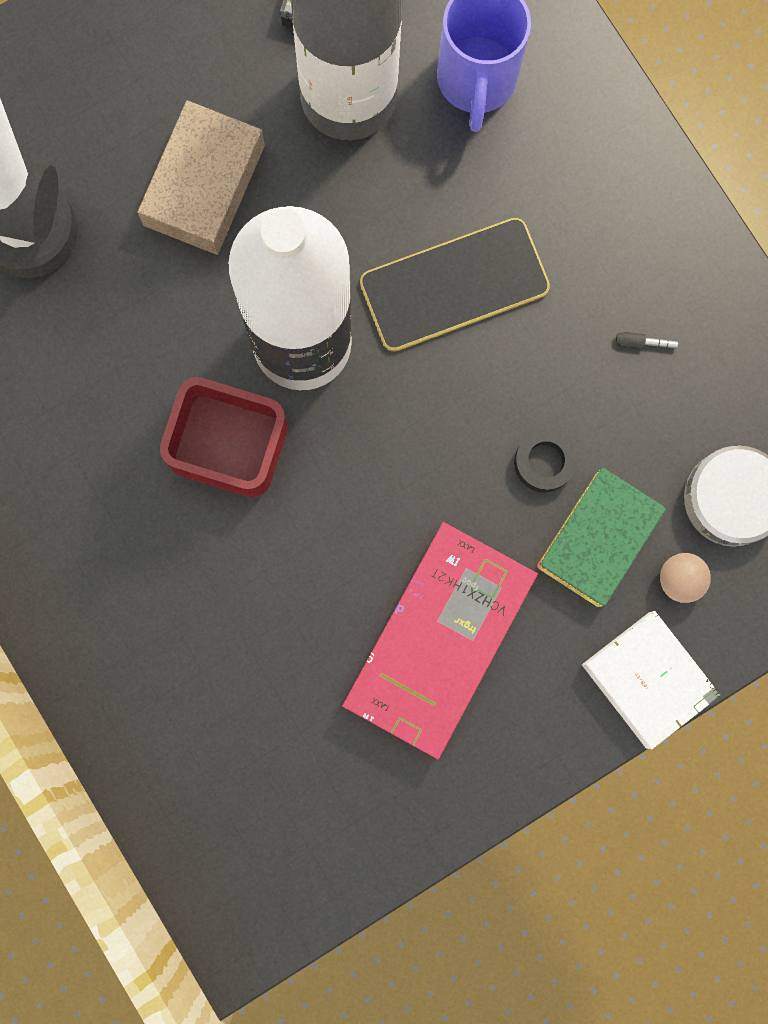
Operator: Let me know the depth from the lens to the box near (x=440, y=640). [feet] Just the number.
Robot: 3.9
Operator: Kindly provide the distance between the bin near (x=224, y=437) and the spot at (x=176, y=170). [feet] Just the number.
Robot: 0.8
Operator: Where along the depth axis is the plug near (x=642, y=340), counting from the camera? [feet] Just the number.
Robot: 4.1
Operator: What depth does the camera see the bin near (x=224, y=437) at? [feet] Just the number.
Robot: 4.1
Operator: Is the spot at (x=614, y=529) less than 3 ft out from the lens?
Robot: no
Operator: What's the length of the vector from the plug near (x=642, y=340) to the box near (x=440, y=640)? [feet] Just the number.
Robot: 1.1
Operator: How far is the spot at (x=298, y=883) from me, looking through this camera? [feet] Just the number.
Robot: 4.0
